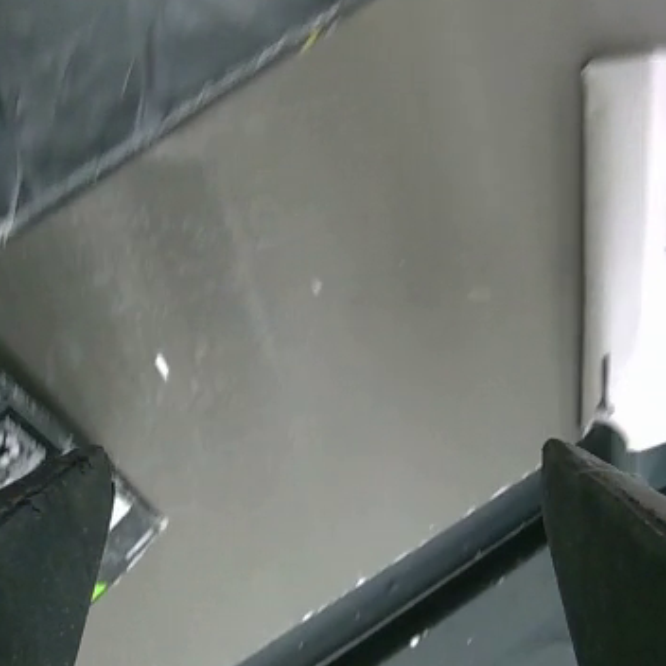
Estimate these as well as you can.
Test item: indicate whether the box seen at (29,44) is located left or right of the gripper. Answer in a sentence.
Aligning the TCP with the box seen at (29,44) requires a shift to the left.

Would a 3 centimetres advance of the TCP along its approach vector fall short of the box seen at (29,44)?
Yes.

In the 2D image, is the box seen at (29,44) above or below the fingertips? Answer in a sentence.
In the 2D image, the box seen at (29,44) is above the fingertips.

